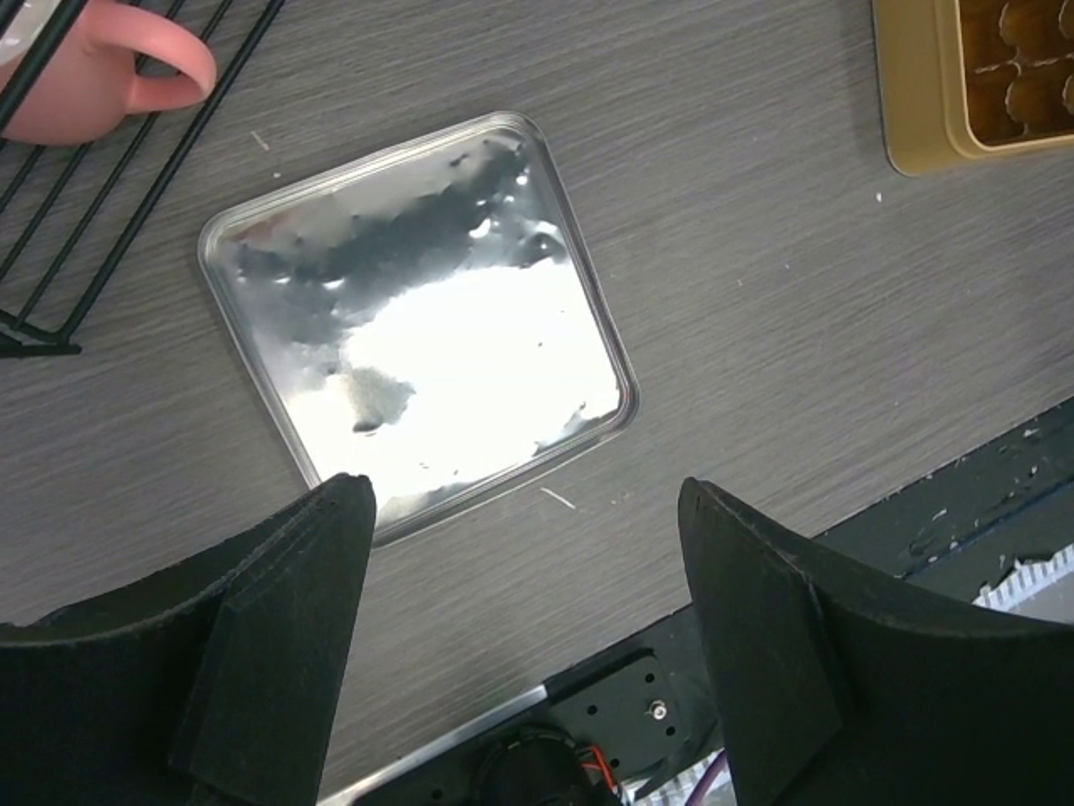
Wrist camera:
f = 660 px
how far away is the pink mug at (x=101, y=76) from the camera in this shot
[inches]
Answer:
9.3 in
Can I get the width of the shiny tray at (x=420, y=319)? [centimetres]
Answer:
19.0 cm
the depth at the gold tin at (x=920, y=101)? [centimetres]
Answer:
38.6 cm
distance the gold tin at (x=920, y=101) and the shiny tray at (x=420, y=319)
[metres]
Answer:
0.321 m
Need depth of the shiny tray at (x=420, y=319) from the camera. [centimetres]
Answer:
35.1 cm
